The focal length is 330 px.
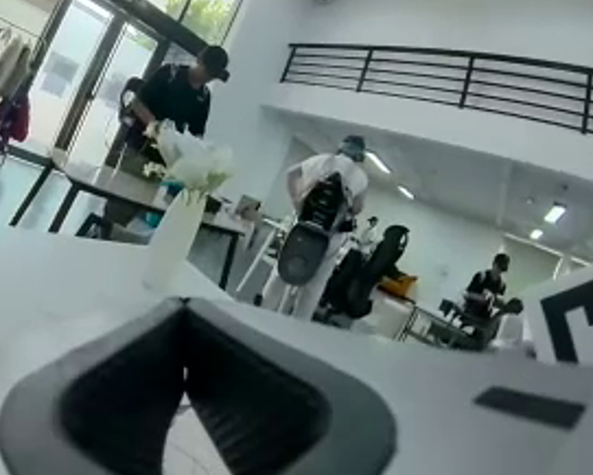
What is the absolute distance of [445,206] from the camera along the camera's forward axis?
22.518 ft

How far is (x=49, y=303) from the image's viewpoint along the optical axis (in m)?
0.374

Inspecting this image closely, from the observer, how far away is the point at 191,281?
0.721 meters

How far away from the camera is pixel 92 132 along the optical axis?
11.836 ft

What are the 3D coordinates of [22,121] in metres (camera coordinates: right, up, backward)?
(-2.789, 1.081, -2.483)

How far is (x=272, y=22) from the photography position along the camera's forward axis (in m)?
4.860

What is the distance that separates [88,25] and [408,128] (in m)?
4.358

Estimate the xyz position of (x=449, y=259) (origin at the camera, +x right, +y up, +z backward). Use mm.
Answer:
(2950, -500, -6763)

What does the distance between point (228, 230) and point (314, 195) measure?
81.5 cm

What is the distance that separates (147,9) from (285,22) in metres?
2.621

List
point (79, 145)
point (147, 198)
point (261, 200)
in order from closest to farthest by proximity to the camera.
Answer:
point (147, 198) < point (79, 145) < point (261, 200)

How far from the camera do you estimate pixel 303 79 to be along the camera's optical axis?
523.8 cm

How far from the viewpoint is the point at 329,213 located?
8.041 ft

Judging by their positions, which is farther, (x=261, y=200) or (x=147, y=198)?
(x=261, y=200)

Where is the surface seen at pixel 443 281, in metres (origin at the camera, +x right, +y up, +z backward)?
(2.825, -0.904, -6.804)

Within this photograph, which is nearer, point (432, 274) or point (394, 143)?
point (394, 143)

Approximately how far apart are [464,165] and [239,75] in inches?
139.98

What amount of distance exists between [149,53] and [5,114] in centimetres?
222.1

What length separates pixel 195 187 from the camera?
518mm

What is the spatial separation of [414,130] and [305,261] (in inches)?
111.49

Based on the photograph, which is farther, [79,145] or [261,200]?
[261,200]

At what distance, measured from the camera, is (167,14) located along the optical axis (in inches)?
141.80

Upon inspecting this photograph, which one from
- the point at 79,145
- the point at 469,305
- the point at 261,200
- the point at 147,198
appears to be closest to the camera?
the point at 147,198
